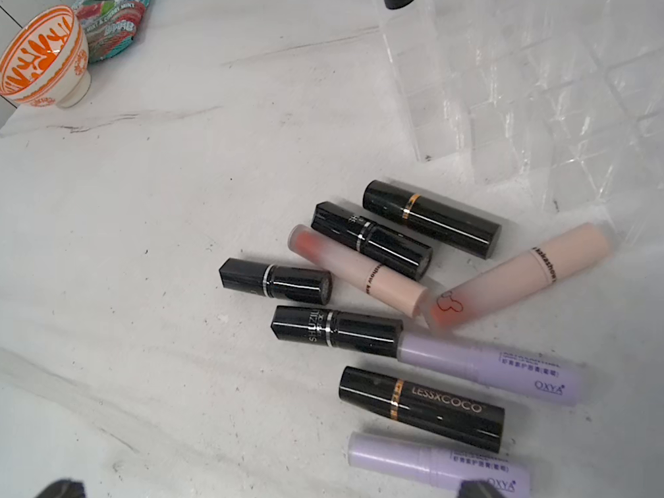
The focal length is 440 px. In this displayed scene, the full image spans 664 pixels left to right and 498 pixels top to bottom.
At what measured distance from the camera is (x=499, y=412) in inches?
8.75

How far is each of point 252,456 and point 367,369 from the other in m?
0.084

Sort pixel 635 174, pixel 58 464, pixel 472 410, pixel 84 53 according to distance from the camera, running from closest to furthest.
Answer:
pixel 472 410
pixel 635 174
pixel 58 464
pixel 84 53

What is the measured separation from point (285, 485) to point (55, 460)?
0.598ft

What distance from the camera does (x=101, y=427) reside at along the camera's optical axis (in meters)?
0.297

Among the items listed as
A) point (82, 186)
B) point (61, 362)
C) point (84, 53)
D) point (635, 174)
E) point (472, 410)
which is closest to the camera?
point (472, 410)

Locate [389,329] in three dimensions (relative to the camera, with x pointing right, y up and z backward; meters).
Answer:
(0.030, -0.041, -0.250)

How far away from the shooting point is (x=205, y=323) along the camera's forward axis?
0.306m

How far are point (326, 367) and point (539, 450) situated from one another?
0.113m

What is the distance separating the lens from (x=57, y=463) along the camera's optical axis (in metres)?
0.295

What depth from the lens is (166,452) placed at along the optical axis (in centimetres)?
27.5

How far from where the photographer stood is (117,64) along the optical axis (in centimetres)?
47.8

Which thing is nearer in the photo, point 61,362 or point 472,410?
point 472,410

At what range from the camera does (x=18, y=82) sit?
462 mm

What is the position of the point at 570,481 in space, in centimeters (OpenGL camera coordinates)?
(10.5, -9.8, -21.6)

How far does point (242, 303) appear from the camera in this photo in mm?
303

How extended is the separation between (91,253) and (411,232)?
0.276 metres

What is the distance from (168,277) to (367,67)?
219 millimetres

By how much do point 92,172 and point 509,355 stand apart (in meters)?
0.393

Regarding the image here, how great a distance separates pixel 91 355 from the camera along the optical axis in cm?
32.5

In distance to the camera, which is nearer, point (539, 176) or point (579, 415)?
point (579, 415)

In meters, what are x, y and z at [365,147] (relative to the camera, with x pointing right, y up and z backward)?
(0.021, 0.068, -0.325)
